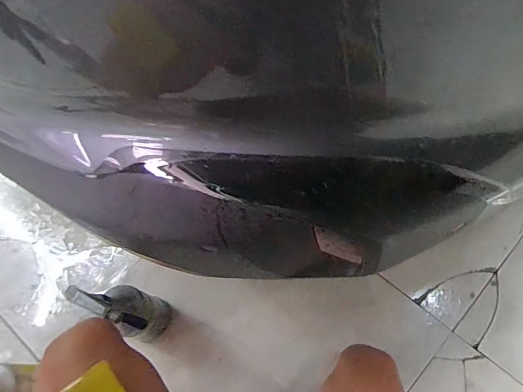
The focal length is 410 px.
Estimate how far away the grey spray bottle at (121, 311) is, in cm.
74.3
